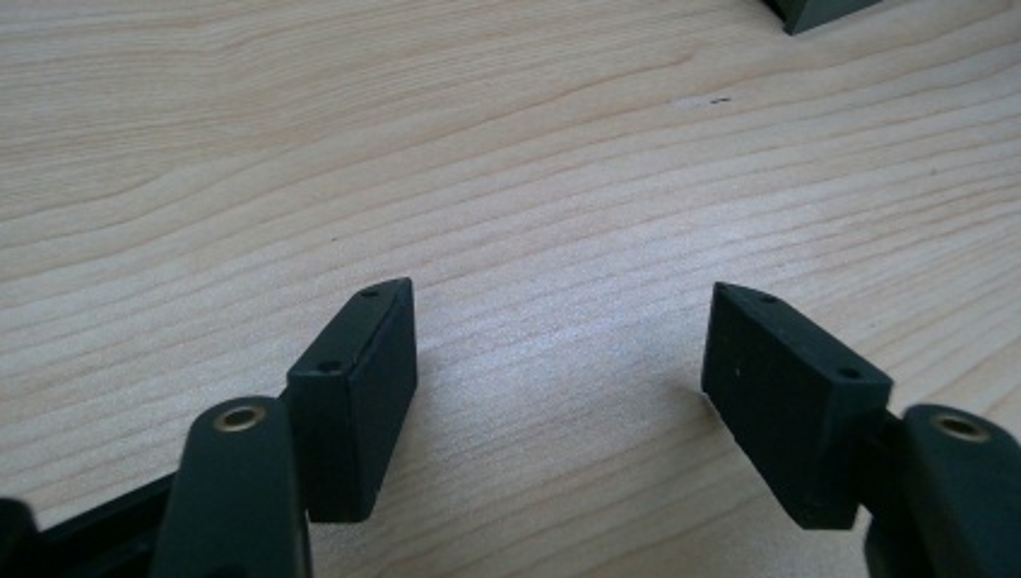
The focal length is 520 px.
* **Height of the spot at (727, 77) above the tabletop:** 0.0 cm.
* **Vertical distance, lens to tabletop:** 10.5 cm.
